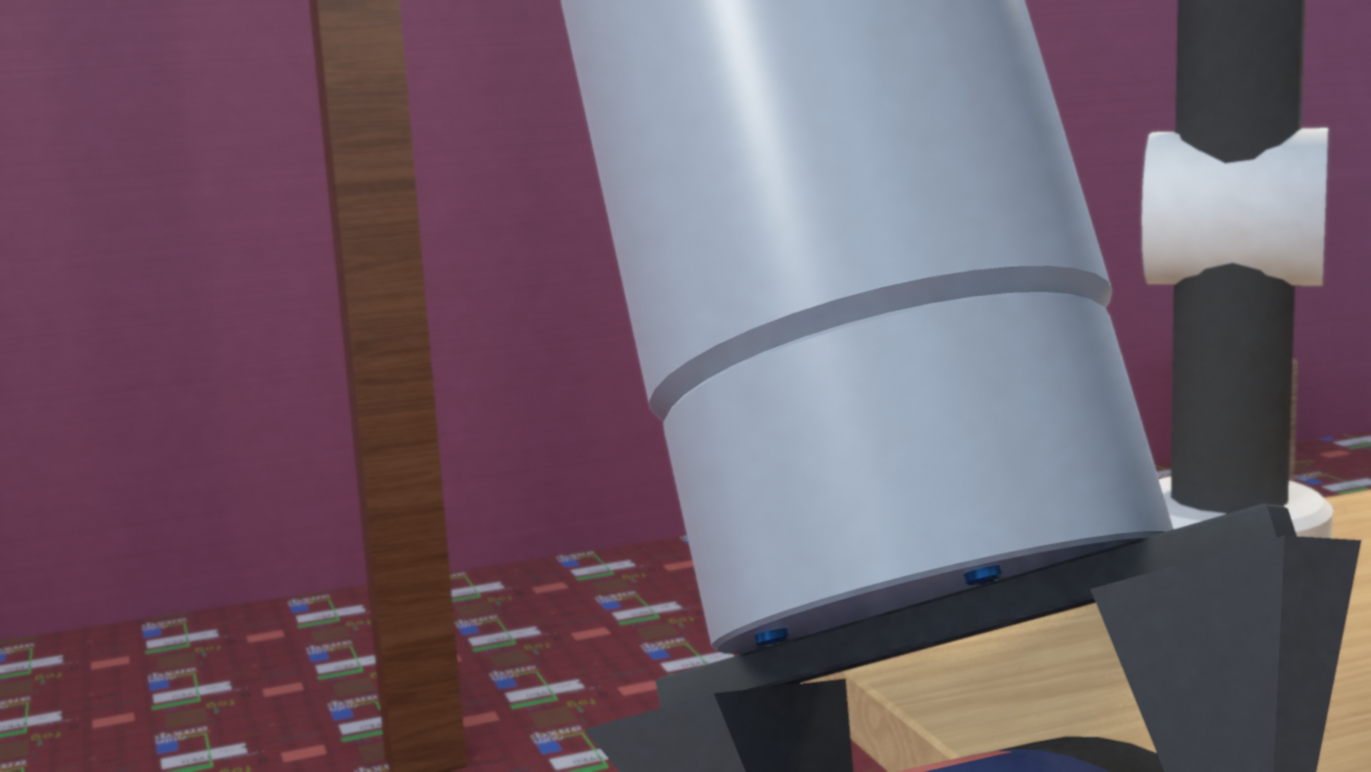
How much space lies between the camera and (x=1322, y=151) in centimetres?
65.9

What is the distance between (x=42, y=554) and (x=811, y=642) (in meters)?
2.95

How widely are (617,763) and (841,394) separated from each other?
0.242ft

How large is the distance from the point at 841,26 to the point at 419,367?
2005 mm

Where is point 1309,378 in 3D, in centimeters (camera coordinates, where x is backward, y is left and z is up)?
(-375.3, -144.6, 1.7)

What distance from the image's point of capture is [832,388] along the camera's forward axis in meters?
0.21

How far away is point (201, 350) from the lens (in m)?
2.95

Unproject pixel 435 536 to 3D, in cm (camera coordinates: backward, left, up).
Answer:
(-224.5, 34.7, -20.8)

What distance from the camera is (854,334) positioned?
21.6 cm

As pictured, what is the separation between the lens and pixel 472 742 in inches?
94.99

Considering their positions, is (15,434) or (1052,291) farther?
(15,434)

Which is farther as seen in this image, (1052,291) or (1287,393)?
(1287,393)

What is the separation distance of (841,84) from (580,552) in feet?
10.07

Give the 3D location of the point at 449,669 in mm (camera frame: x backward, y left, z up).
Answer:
(-2290, 333, -401)

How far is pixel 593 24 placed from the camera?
24.7 centimetres

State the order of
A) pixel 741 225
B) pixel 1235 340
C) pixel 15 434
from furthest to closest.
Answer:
pixel 15 434, pixel 1235 340, pixel 741 225

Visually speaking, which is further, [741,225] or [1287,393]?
[1287,393]

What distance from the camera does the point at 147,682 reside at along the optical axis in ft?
8.88

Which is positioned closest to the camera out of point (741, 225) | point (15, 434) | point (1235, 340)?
point (741, 225)

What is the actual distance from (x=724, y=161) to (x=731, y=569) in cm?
5.7

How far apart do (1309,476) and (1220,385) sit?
303.5cm

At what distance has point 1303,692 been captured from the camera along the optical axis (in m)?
0.21

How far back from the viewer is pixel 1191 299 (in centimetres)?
69.3
